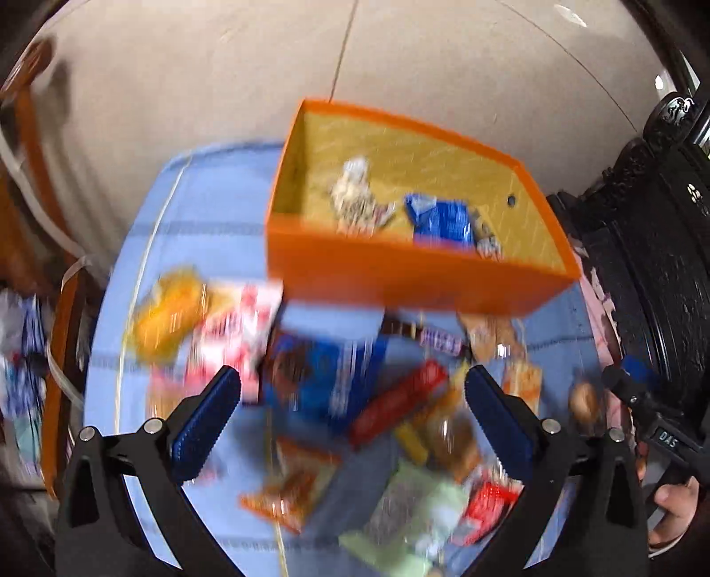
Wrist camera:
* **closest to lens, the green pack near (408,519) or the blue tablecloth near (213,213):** green pack
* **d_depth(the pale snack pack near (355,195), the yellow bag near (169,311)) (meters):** 0.109
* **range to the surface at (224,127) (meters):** 0.300
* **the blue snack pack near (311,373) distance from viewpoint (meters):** 0.211
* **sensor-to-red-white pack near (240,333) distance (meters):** 0.206
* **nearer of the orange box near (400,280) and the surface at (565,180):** orange box near (400,280)
